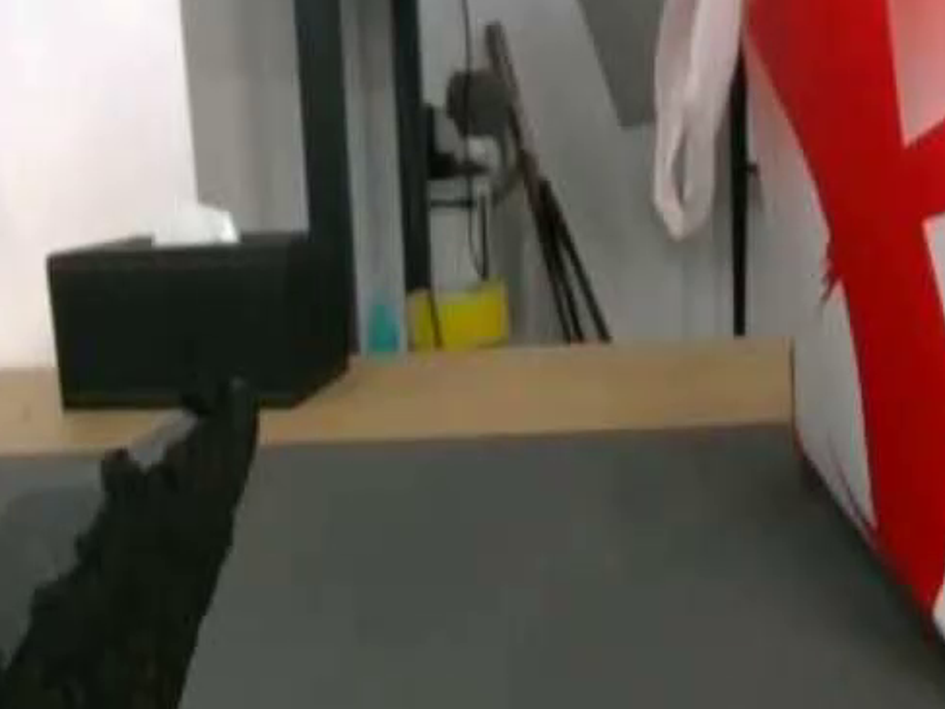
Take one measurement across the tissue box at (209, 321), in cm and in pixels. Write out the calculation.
Actual size ≈ 22.3 cm
Edges: (53, 321), (348, 321)
Apparent size = 348 - 53 = 295 px
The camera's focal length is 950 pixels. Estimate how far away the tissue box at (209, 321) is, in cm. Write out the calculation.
Depth = focal length · actual size / apparent size = 950 · 22.3 / 295 = 71.8 cm
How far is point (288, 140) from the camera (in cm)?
106.7
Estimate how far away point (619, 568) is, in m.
0.446
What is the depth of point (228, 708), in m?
0.351
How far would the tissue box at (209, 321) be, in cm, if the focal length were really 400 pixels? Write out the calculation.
Depth = focal length · actual size / apparent size = 400 · 22.3 / 295 = 30.2 cm
